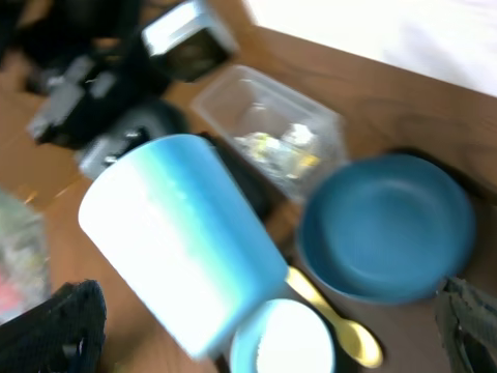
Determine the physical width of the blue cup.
approximately 8.3 centimeters

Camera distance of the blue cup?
approximately 13.4 centimeters

